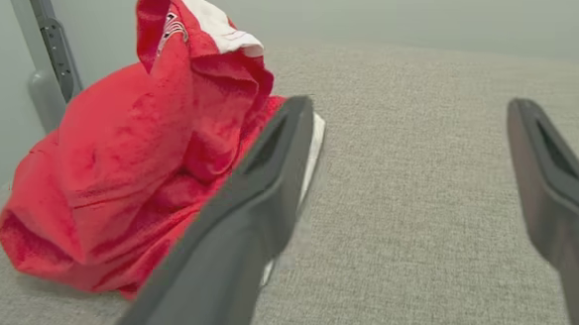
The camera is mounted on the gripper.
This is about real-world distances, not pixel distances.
measured distance pixel (429,241) to pixel (321,226): 6.2 centimeters.
which nearer pixel (454,8) vs pixel (33,205): Pixel (33,205).
pixel (173,24) depth value: 26.2 centimeters.
